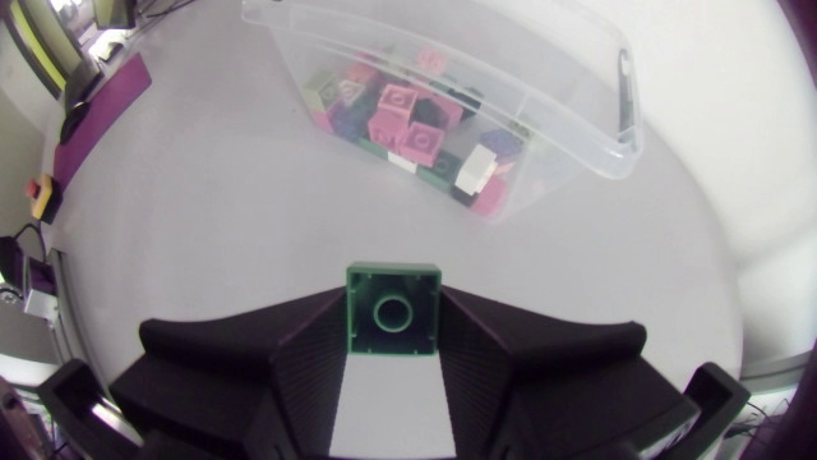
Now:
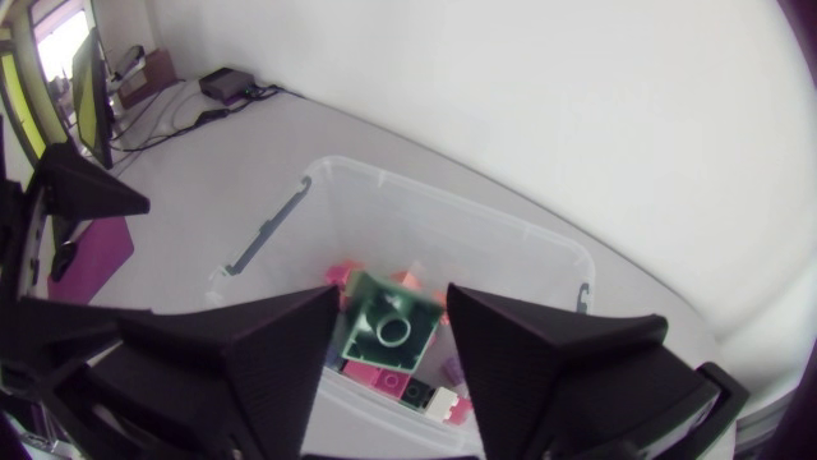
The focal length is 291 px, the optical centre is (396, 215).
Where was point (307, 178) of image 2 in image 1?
out of view
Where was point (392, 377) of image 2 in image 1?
[422, 137]
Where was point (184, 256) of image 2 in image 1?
[206, 70]
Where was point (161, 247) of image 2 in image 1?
[182, 70]
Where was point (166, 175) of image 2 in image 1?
[193, 21]
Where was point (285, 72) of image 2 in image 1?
out of view
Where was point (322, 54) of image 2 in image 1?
out of view
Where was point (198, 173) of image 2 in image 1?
[228, 12]
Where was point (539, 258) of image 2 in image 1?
[577, 32]
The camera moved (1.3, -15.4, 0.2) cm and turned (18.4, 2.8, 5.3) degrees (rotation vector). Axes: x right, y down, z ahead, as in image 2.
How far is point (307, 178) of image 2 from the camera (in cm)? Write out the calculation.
Same point in image 1: out of view, so can't triangulate
Estimated depth ≈ 27.2 cm
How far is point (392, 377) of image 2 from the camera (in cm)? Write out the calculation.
Same point in image 1: (422, 137)
Lens distortion: too large to triangulate
Estimated depth ≈ 26.2 cm
